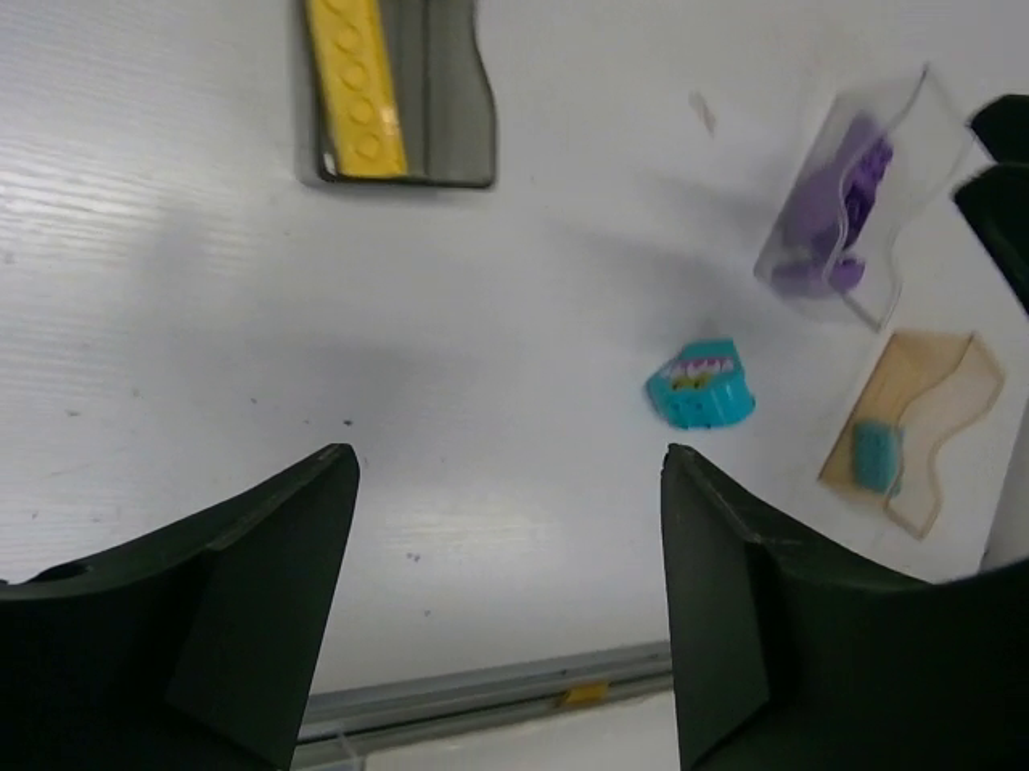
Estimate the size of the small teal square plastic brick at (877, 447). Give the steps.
Real size ≈ 6.2 cm
Opposite edges: (877, 421), (877, 492)
Size in pixels = 492 - 421 = 71 px
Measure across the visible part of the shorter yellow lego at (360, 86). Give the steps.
Real size ≈ 3.2 cm
Opposite edges: (323, 93), (391, 81)
Size in pixels = √((391 - 323)² + (93 - 81)²) = 69 px
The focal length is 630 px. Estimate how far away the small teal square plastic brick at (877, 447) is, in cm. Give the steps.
Distance = focal length · real size / size in pixels = 630 · 6.2 / 71 = 55.0 cm
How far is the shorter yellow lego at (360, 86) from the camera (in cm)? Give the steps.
Distance = focal length · real size / size in pixels = 630 · 3.2 / 69 = 29.2 cm
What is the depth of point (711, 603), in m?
0.104
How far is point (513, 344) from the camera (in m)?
0.378
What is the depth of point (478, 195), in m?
0.348
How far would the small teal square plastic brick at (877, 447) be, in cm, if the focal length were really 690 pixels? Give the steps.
Distance = focal length · real size / size in pixels = 690 · 6.2 / 71 = 60.3 cm
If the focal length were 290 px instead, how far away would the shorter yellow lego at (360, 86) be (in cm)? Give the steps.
Distance = focal length · real size / size in pixels = 290 · 3.2 / 69 = 13.4 cm
